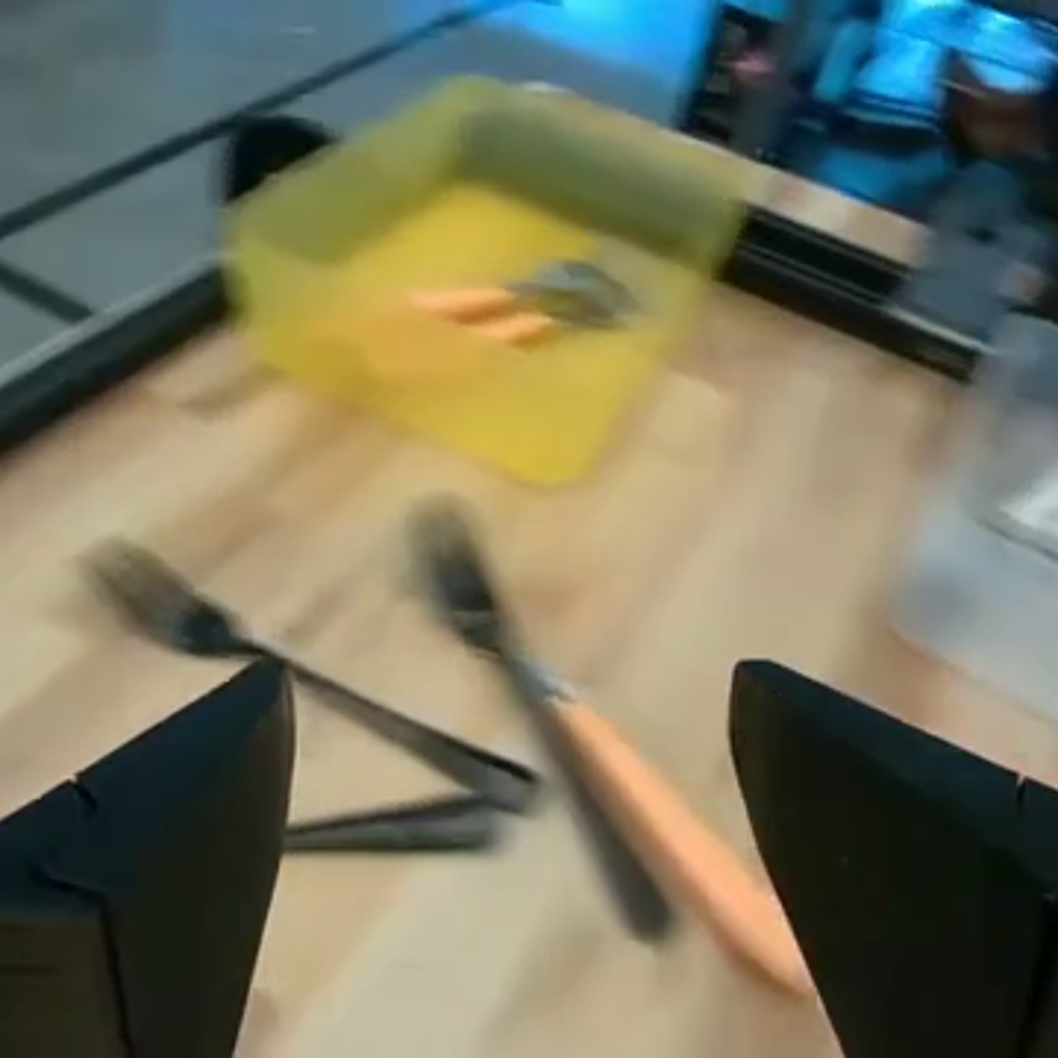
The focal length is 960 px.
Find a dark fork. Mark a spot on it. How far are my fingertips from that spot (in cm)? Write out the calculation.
Where the fingertips would meet: pixel (515, 704), depth ≈ 11.0 cm
Dark fork: pixel (145, 589), depth ≈ 34.4 cm
Ahead = object depth − fingertip depth = 34.4 − 11.0 = 23.4 cm
Right of the fingertips ≈ -11.2 cm
Down from the fingertips ≈ -0.1 cm
Distance = √(ahead² + right² + down²) = √(23.4² + (-11.2)² + (-0.1)²) = 25.9 cm
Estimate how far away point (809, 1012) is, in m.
0.273
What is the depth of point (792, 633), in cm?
37.6
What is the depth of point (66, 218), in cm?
204.4
